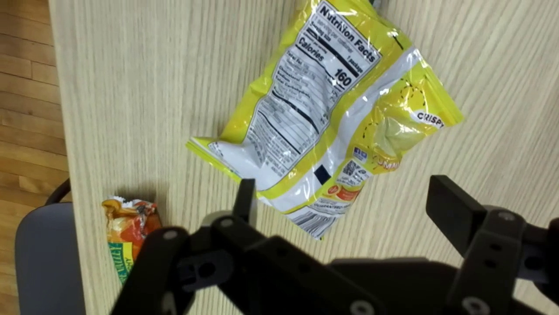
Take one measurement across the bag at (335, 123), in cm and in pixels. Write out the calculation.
Actual span ~ 10.6 cm
Endpoints: (268, 65), (392, 171)
Span in the image = sqrt((392 - 268)**2 + (171 - 65)**2) = 163 px
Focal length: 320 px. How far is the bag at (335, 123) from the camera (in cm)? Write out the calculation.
Depth = focal length * actual span / span in the image = 320 * 10.6 / 163 = 20.8 cm
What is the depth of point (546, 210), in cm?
25.7
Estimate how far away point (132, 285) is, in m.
0.08
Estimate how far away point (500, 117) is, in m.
0.23
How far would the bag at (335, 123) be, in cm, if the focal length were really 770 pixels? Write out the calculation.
Depth = focal length * actual span / span in the image = 770 * 10.6 / 163 = 50.1 cm
